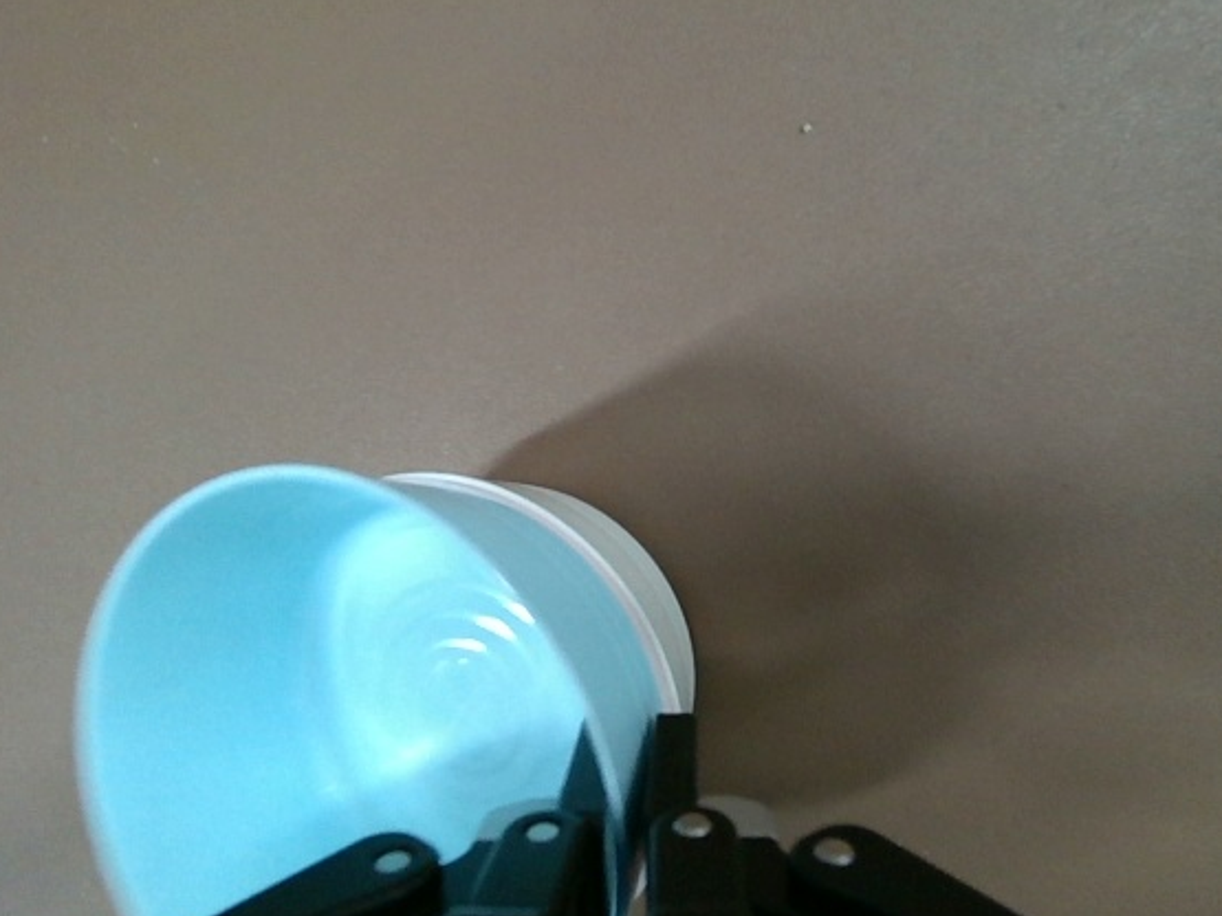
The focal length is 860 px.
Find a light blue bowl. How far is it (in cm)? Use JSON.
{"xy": [333, 657], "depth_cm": 17.9}
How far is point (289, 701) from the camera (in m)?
0.174
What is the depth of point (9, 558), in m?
0.282
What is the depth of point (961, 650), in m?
0.199
